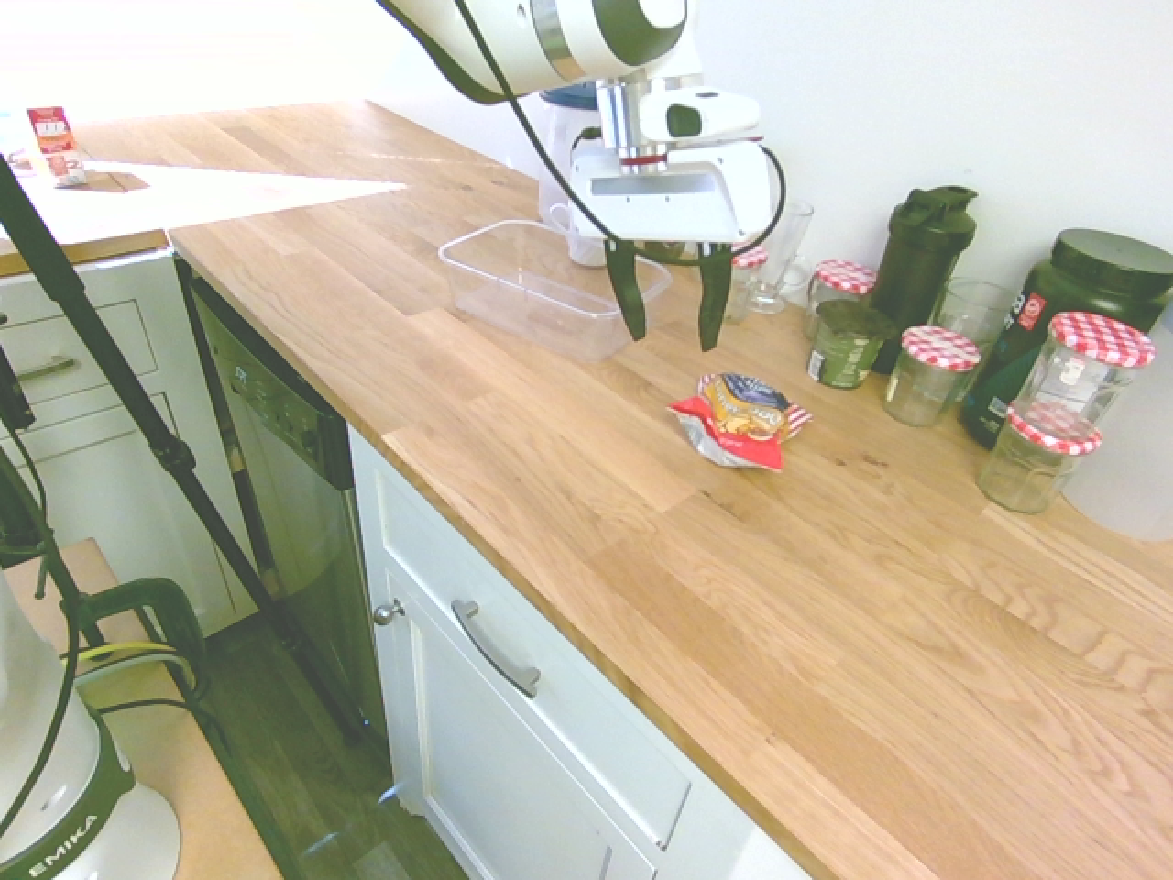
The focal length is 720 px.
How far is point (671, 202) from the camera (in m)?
0.595
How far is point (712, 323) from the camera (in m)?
0.623
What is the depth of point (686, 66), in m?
0.550
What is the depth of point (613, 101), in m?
0.567
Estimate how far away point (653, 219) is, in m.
0.615
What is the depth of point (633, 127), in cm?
56.5
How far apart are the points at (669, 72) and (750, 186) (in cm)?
10.5
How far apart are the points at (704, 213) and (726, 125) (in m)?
0.068
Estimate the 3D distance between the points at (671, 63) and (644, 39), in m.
0.078
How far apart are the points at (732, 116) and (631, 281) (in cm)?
18.2
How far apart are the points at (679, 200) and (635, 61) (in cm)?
12.6
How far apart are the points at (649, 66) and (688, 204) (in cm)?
10.4
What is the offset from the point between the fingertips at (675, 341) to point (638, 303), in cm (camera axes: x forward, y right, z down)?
1.4, -3.3, -3.8
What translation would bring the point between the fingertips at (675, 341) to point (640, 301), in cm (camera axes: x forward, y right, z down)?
1.5, -3.1, -4.0
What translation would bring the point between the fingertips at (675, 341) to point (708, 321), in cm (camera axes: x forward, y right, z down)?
-5.2, 2.2, -1.0
